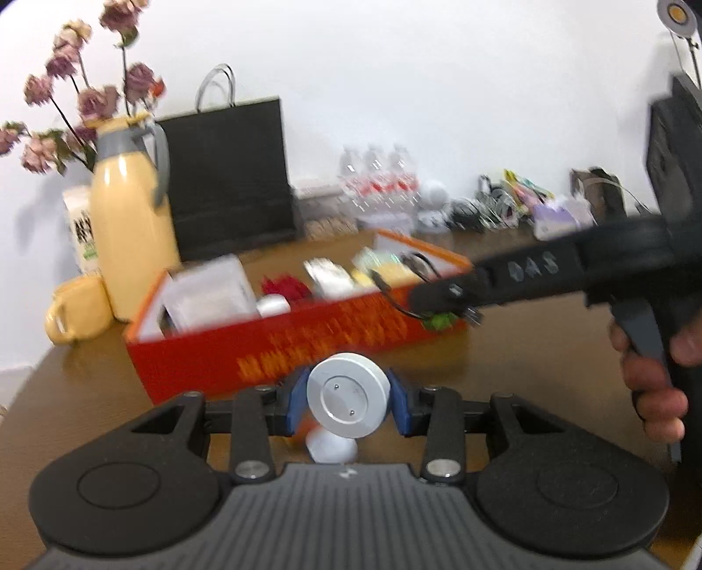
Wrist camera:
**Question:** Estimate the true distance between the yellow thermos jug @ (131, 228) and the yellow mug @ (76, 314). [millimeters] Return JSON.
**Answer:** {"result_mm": 159}

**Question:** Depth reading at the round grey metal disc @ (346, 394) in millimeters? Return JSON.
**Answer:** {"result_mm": 121}

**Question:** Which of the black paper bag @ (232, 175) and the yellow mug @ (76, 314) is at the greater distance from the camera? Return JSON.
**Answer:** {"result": "black paper bag"}

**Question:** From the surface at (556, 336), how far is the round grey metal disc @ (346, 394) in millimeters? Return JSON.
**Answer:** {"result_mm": 292}

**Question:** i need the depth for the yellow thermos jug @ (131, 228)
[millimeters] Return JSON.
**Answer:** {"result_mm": 395}

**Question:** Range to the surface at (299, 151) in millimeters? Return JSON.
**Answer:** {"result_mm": 691}

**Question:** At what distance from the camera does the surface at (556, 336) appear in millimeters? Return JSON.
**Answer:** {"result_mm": 304}

